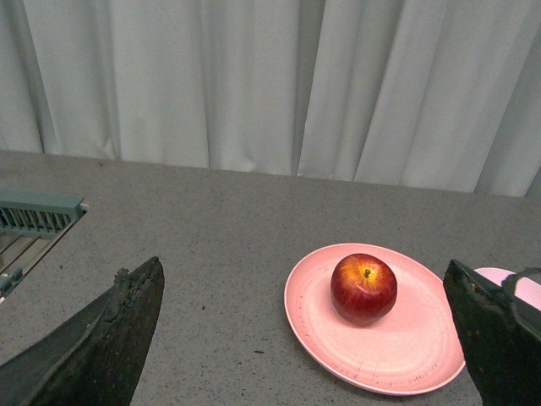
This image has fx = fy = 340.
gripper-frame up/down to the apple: down by 20.4 cm
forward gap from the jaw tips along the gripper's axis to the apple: 21.9 cm
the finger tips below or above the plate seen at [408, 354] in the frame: above
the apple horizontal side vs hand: right
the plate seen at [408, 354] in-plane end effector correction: right by 15.2 cm and down by 27.7 cm
